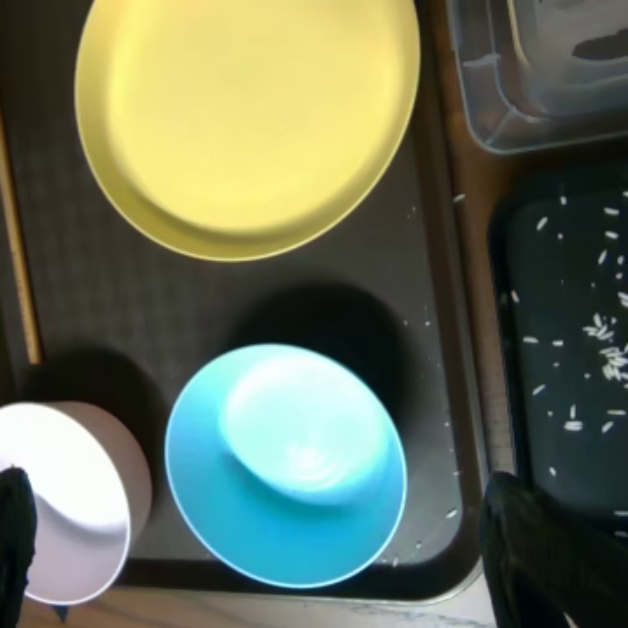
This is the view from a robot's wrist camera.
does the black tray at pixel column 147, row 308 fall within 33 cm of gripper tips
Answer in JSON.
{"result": true}

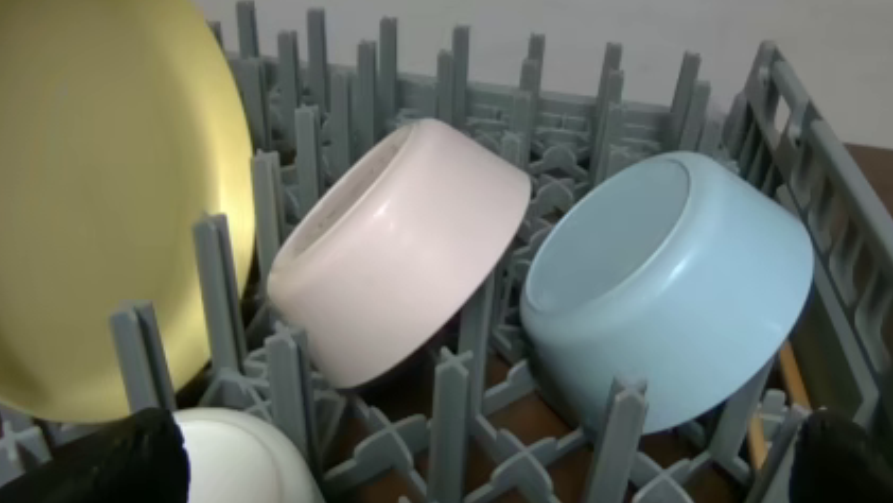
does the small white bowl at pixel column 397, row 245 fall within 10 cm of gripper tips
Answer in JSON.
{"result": false}

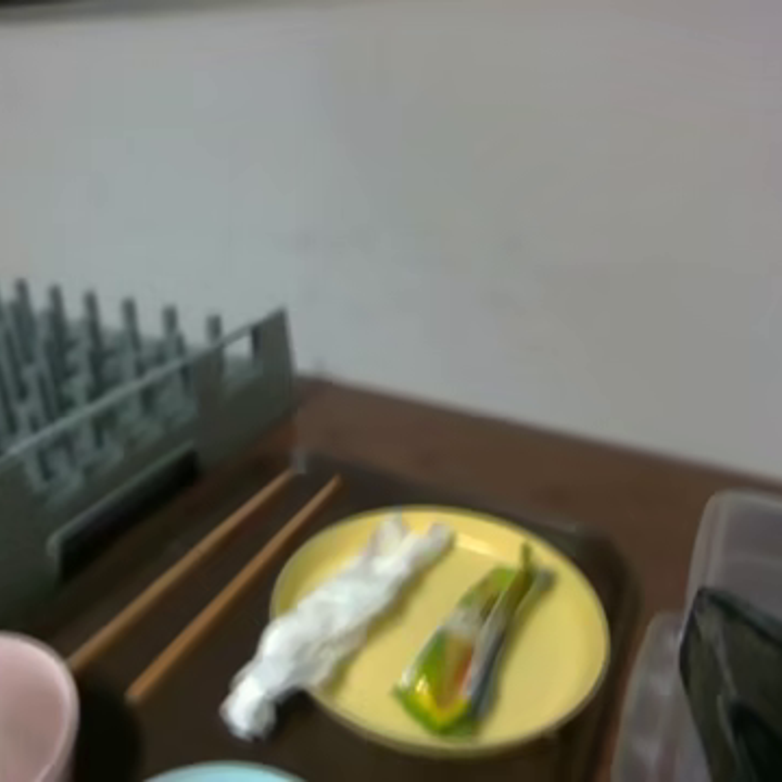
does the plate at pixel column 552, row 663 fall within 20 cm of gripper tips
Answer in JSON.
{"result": false}

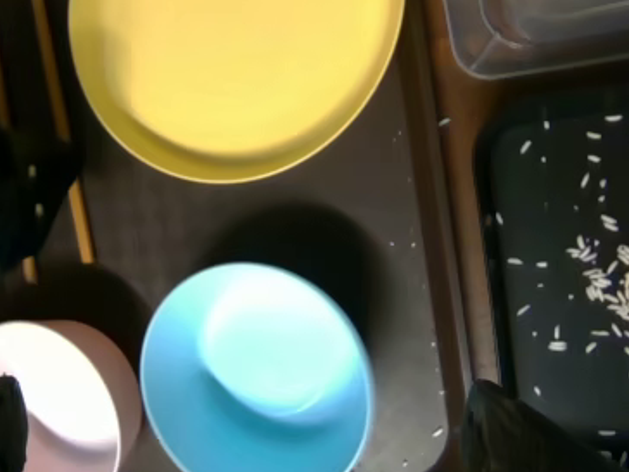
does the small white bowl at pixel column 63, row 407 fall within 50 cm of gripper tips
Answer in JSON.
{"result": true}

